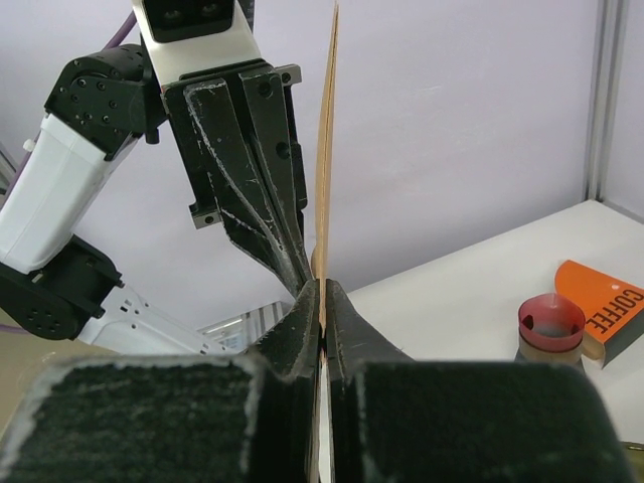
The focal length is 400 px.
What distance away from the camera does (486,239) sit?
0.826m

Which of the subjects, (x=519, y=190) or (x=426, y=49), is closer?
(x=426, y=49)

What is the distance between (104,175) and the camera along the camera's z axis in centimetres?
33.0

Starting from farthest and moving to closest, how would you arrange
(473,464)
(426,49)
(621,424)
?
(426,49), (621,424), (473,464)

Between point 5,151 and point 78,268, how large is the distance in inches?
13.88

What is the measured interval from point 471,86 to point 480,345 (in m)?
0.451

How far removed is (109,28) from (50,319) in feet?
1.368

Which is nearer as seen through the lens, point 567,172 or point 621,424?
point 621,424

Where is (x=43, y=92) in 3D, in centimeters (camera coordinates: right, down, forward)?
(-42.1, -22.6, 57.9)

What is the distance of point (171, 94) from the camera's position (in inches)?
7.94

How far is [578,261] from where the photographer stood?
706 millimetres

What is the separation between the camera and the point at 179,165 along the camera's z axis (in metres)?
0.670

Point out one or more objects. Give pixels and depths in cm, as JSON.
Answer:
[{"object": "small dark red round cup", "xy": [550, 324], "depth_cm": 50.9}]

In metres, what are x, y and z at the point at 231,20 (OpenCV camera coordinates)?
(-0.050, -0.119, 0.208)

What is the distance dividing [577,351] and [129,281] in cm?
74.8

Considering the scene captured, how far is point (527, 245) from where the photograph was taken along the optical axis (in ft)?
2.550

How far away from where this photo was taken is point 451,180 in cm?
78.8

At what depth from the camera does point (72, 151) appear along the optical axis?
0.309 m
